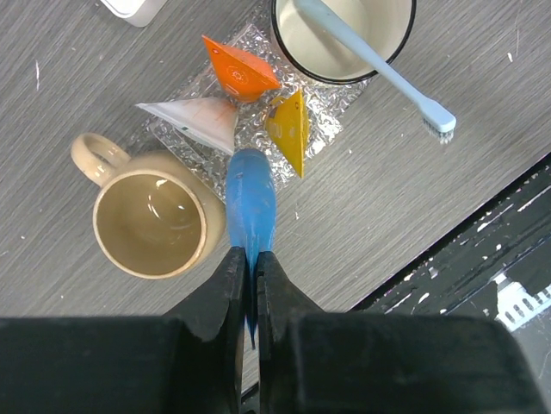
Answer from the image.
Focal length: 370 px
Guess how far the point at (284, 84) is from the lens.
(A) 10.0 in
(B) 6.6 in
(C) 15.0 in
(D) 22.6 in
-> A
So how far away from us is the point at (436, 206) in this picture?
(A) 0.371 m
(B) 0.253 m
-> A
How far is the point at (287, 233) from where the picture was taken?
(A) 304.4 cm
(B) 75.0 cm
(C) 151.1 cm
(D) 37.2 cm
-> D
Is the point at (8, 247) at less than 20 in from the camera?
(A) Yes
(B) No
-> A
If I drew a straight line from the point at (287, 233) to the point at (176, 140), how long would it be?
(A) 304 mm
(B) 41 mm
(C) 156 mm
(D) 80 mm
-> C
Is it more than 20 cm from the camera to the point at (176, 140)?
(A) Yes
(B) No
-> A
